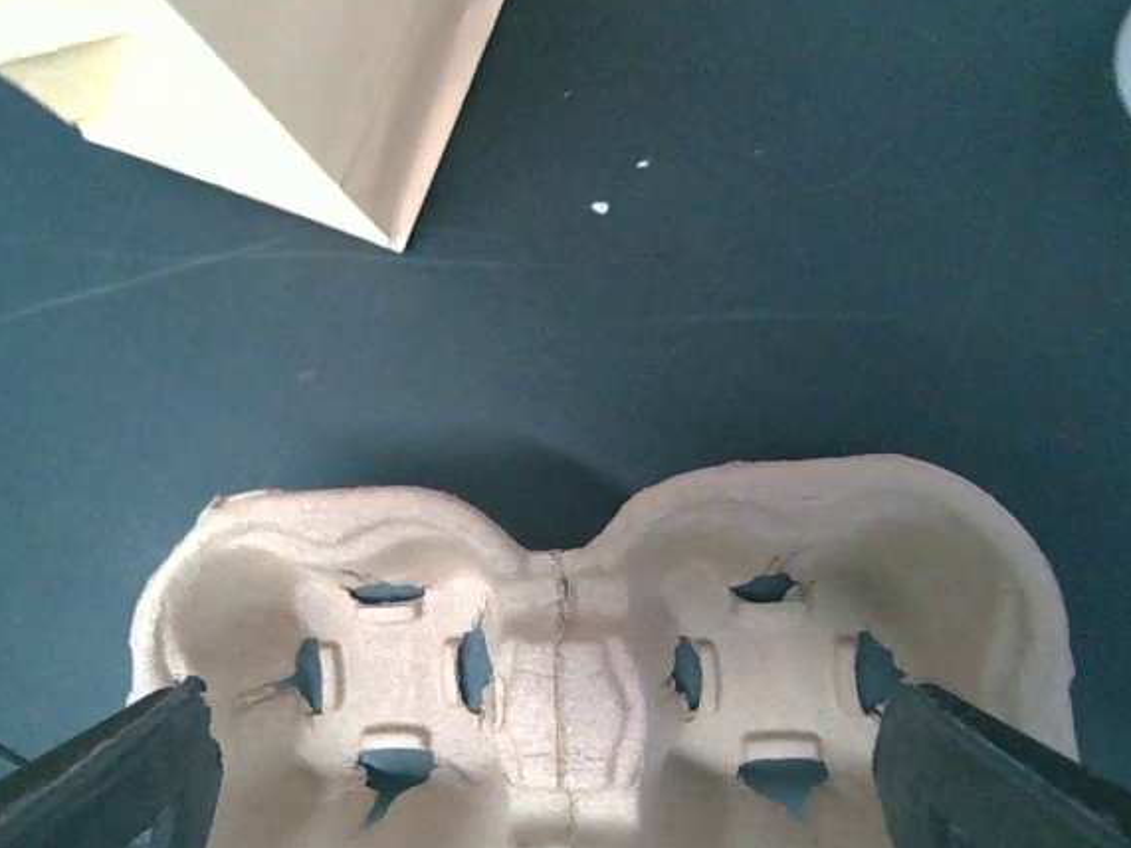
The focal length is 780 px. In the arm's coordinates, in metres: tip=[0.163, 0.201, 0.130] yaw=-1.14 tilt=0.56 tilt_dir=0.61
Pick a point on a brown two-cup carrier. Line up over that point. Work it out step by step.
Brown two-cup carrier: at (593, 672)
Going straight down, the gripper lands at: (584, 638)
Gap right in the picture ≈ 0.001 m
Gap up in the picture ≈ -0.007 m
Picture right, in the arm's axes = (cos(yaw), sin(yaw)) = (cos(-1.14), sin(-1.14)) = (0.418, -0.909)
Picture up, in the arm's axes = (-sin(yaw), cos(yaw)) = (0.909, 0.418)
Move = gap right × picture right + gap up × picture up = 0.001 × (0.418, -0.909) + (-0.007) × (0.909, 0.418) = (-0.006, -0.004) m
New position = tip + move = (0.163, 0.201) + (-0.006, -0.004) = (0.157, 0.197) m
Length of the move = √((-0.006)² + (-0.004)²) = 0.007 m
Lined up to begin with (within 0.02 m)? 0.007 < 0.02, so yes
